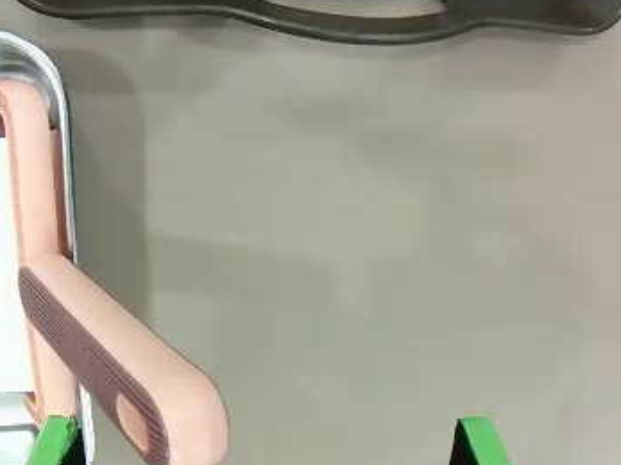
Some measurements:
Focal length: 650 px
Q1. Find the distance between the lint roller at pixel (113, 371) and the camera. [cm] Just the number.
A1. 14.5

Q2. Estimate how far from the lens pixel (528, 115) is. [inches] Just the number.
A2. 12.3

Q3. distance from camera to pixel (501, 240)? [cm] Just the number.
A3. 32.6

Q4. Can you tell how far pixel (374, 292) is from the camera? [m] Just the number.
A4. 0.313

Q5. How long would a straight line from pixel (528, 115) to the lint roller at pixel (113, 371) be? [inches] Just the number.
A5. 9.7

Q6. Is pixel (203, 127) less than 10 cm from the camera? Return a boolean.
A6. false

